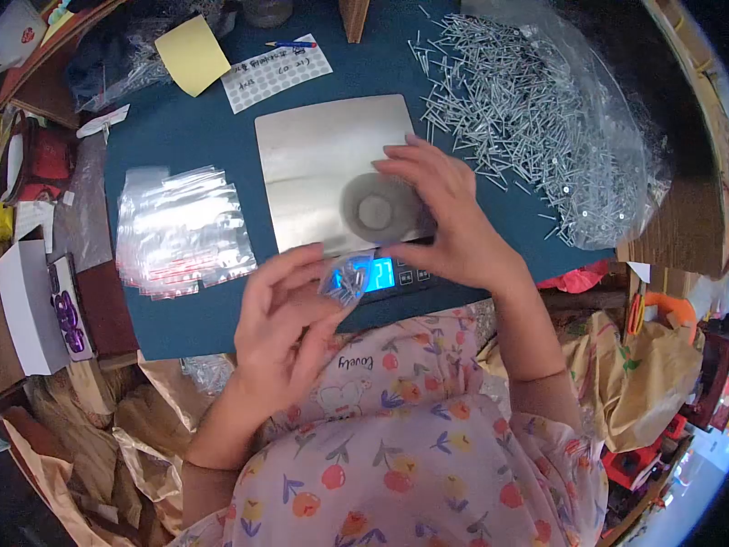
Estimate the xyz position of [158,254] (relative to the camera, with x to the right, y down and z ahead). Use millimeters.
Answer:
(-239, -22, 261)

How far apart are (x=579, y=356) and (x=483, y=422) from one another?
0.515 meters

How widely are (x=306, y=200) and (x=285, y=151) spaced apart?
5.5 cm

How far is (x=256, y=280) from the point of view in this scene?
169mm

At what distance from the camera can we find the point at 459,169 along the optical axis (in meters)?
0.229

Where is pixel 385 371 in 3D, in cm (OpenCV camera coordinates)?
(2.6, 11.6, 31.8)

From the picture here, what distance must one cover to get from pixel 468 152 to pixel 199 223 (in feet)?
1.082

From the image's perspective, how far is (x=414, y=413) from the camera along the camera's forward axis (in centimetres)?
24.4

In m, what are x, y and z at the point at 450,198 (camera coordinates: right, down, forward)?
(0.067, -0.058, 0.204)

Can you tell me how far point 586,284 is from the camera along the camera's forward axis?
543 mm

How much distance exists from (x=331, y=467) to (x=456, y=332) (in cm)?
25.7

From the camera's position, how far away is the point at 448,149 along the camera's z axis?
306 millimetres

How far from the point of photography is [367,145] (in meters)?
0.262

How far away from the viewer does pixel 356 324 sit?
1.160ft

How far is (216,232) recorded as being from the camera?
276 mm

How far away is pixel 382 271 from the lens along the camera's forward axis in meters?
0.296
